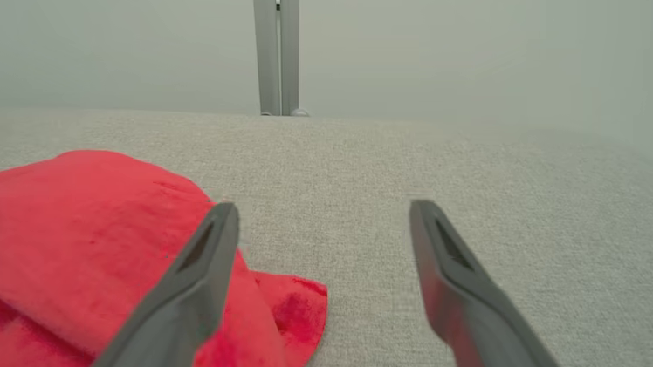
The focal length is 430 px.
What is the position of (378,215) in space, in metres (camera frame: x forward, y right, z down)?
(0.315, 0.037, 0.024)

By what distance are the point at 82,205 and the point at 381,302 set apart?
163mm

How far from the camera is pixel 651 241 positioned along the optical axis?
0.315 m

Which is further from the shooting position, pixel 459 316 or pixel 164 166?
pixel 164 166

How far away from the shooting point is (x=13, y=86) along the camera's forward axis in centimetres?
78.4

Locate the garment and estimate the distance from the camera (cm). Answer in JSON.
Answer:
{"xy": [54, 286], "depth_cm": 15.0}

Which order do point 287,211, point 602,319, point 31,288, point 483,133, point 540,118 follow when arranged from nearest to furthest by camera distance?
point 31,288 → point 602,319 → point 287,211 → point 483,133 → point 540,118

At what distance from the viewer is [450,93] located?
78.6 cm

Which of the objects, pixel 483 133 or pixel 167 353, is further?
pixel 483 133

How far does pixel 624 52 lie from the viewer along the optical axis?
736mm

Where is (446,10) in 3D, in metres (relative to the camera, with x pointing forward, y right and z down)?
(0.712, 0.197, -0.286)

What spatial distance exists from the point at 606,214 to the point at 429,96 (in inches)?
19.23

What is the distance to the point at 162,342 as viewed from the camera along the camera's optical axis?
0.068m

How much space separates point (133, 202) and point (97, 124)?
29.3 centimetres

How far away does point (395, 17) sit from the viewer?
0.721 m

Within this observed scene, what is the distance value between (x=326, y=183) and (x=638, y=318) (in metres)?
0.218

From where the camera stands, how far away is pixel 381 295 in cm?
25.2

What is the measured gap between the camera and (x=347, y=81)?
782mm
